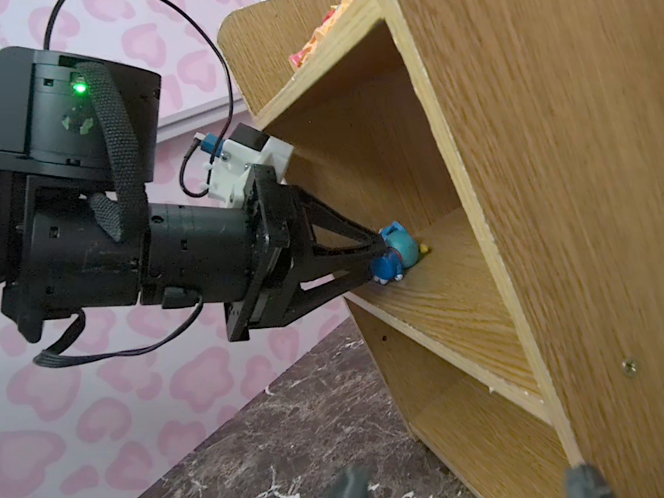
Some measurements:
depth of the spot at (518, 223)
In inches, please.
about 6.0 inches
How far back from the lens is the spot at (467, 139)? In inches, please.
about 5.8 inches
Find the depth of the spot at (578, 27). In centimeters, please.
about 15.5 centimeters
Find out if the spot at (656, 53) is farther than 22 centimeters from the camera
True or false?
false
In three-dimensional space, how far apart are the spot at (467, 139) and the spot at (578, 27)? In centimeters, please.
about 6.0 centimeters
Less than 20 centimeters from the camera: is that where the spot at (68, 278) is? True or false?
false
